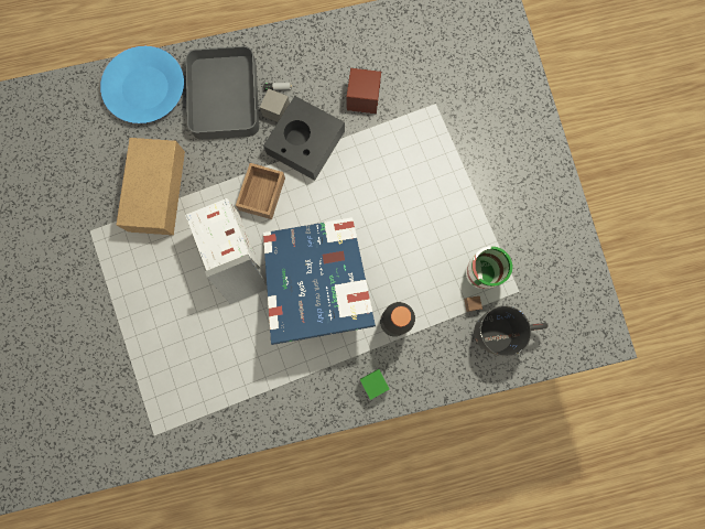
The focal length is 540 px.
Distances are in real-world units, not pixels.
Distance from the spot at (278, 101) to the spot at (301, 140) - 80 mm
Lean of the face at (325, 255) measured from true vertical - 62°
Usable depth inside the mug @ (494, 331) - 77 mm
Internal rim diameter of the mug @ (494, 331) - 79 mm
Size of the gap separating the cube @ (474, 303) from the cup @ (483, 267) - 13 mm
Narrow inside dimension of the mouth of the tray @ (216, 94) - 122 mm
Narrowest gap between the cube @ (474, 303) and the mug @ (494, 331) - 10 mm
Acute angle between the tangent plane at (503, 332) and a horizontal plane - 0°
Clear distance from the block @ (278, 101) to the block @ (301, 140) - 6 mm
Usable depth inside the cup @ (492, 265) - 78 mm
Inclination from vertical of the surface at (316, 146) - 90°
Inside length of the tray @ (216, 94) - 162 mm
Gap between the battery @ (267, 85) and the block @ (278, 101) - 13 mm
